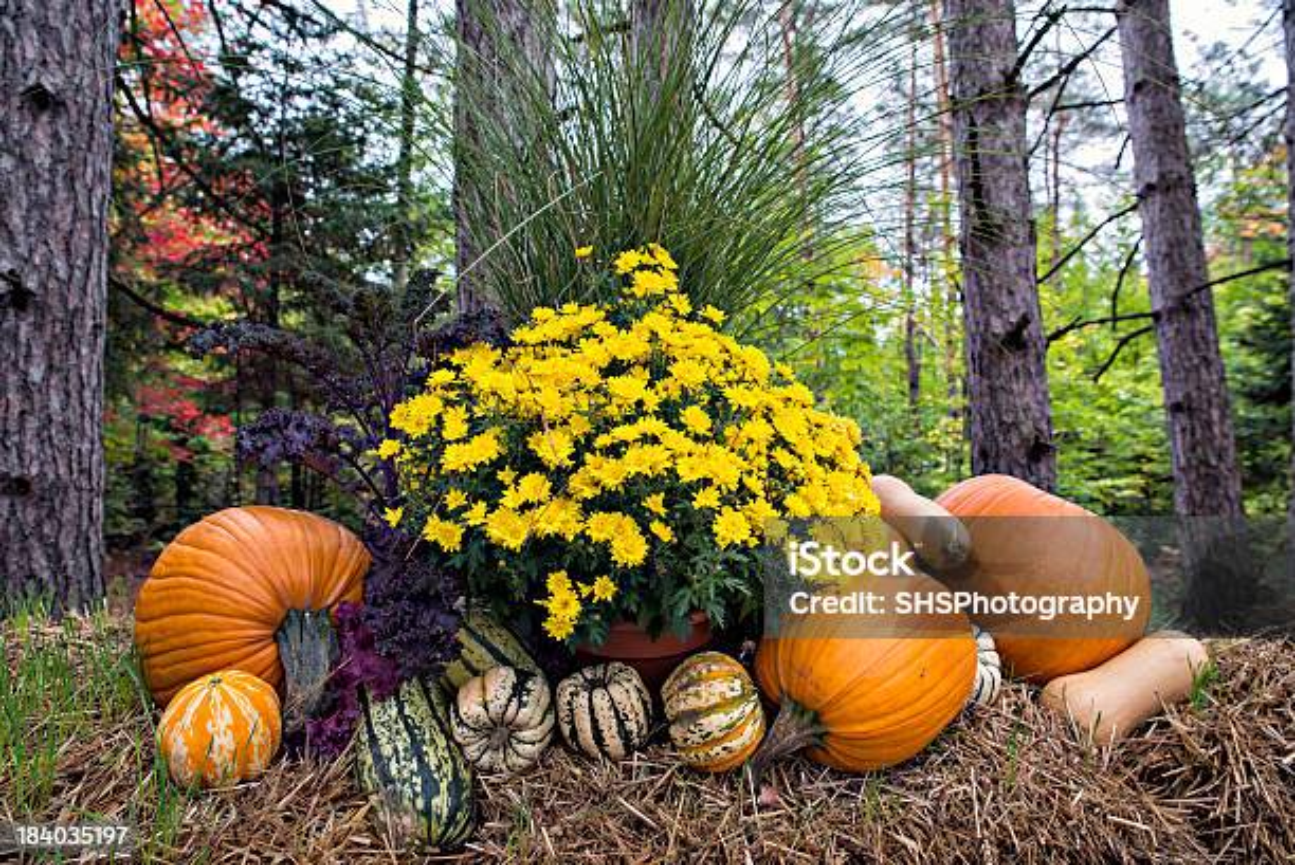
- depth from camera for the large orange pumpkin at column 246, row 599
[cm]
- 107.9 cm.
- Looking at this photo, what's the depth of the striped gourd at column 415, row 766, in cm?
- 95.7 cm.
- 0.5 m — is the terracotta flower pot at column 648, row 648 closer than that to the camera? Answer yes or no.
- No.
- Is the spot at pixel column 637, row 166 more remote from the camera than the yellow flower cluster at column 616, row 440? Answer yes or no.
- Yes.
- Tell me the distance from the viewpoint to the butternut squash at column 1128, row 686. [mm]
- 1169 mm.
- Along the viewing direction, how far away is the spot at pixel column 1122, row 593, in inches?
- 48.4 in.
